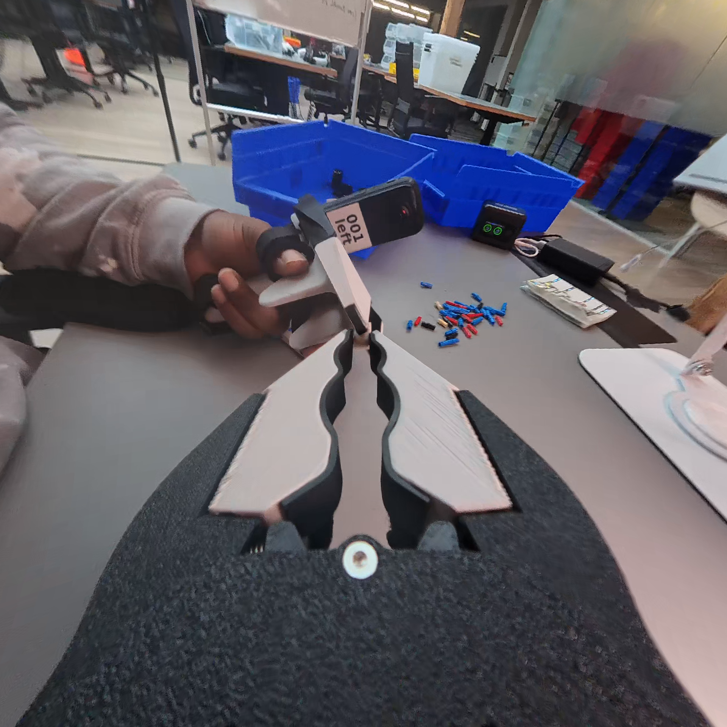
The surface at (209, 359) — depth (m)?
Answer: 0.26 metres.
Quick one: the surface at (213, 63) or the surface at (44, 365), which is farther out from the camera?
Answer: The surface at (213, 63).
What's the camera's distance to the surface at (587, 142) (m)?
Answer: 4.12 metres.
Give the depth of the surface at (628, 245) relative to the camera. (in m)
Answer: 3.17 metres.
what is distance of the surface at (594, 212) to the camera
(in m)
Answer: 3.98 metres.
dist the surface at (628, 245) to the surface at (213, 63) (m)?
Answer: 4.15 metres.
How far back from the lens is the surface at (179, 405) (m)?
Answer: 0.22 metres.
